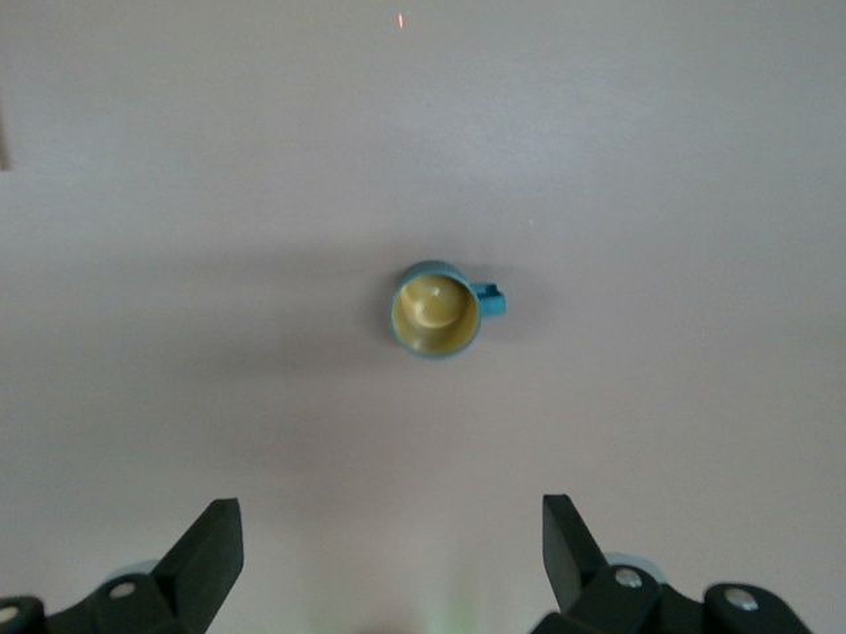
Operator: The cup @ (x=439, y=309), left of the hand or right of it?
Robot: right
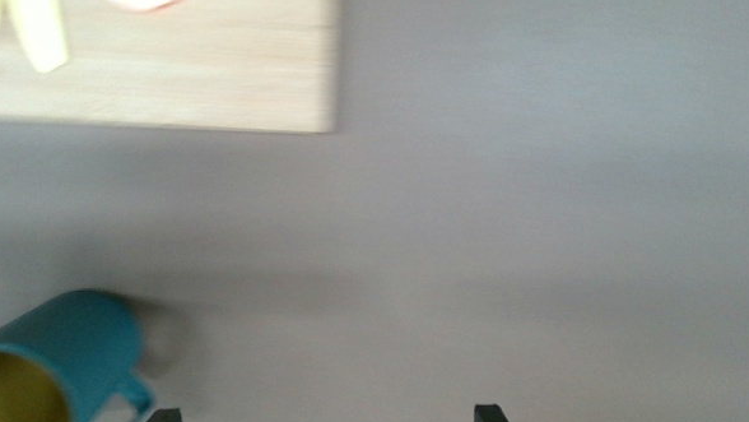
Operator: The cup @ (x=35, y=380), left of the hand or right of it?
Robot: left
